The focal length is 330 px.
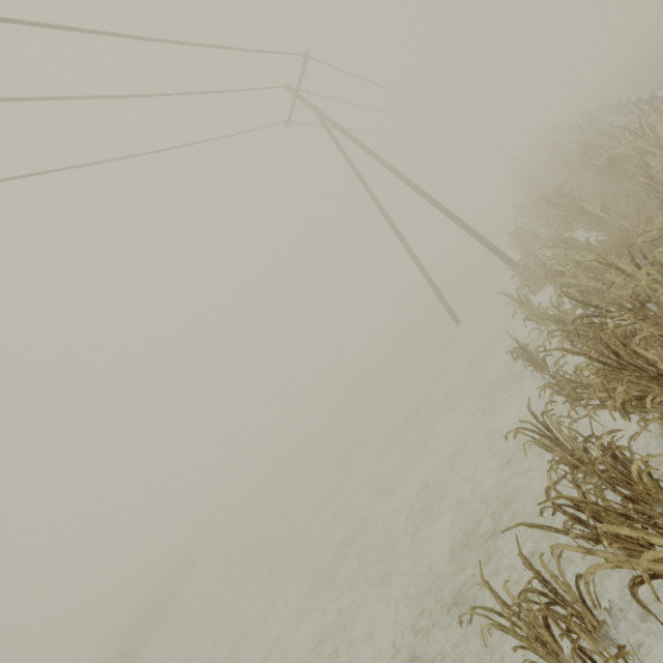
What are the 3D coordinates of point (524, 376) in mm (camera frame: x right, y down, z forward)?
(5218, 1217, 8953)

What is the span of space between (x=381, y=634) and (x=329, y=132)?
1632cm

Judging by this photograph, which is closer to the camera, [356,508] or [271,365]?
[356,508]

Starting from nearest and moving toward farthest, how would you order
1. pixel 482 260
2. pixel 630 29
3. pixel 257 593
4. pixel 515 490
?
pixel 515 490, pixel 257 593, pixel 482 260, pixel 630 29

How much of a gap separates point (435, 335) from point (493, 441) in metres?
13.2

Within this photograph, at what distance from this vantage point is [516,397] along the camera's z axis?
28.1 ft

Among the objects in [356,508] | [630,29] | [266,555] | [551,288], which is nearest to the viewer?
[551,288]

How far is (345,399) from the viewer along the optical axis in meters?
34.0

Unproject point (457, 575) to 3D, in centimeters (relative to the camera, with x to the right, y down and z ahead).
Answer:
(229, 444, 604)

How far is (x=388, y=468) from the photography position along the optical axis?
12156 mm

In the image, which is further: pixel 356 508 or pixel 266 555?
pixel 266 555

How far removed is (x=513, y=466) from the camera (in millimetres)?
6844

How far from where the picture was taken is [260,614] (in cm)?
1234

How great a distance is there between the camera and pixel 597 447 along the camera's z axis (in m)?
2.77

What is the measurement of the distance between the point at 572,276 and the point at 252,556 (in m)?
20.7

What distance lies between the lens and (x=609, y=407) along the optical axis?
13.4 feet

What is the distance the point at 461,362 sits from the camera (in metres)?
13.6

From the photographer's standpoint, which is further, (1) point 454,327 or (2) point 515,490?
(1) point 454,327
